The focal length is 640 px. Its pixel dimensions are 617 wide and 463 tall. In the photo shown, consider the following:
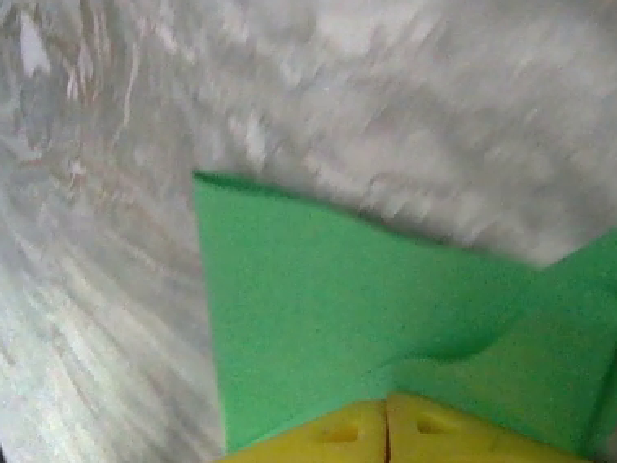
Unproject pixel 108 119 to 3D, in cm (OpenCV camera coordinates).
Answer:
(-4.6, -2.6, 15.3)

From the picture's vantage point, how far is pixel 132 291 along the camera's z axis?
168mm

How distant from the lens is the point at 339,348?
4.04 inches

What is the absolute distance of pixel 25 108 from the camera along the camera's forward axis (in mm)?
199

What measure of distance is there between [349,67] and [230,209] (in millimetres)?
41

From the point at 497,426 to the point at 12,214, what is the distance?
207 mm

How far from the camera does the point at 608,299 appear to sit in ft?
0.207

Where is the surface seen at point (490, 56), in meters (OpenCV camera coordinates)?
(0.020, -0.019, 0.068)

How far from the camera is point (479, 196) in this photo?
0.245 ft

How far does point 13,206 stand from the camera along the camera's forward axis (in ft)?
0.769

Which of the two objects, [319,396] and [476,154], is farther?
[319,396]

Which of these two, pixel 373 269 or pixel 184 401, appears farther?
pixel 184 401

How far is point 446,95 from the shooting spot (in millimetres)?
74

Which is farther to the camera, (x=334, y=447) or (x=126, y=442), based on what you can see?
(x=126, y=442)

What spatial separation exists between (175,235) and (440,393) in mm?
74

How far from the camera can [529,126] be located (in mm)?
67

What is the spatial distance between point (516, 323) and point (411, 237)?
0.019m
